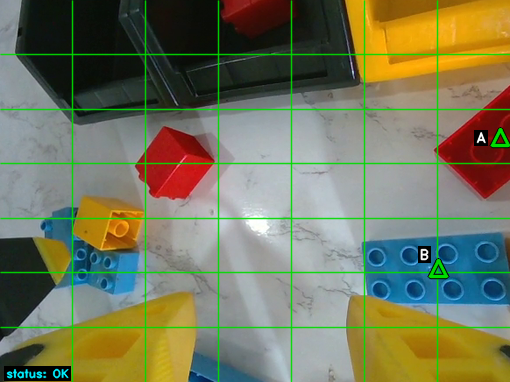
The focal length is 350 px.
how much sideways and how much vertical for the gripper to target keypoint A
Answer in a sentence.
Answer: Aiming the tool tip at keypoint A without moving forward requires 10.4 cm right and 2.4 cm up.
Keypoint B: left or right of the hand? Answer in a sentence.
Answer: Relative to the end effector, keypoint B falls on the right.
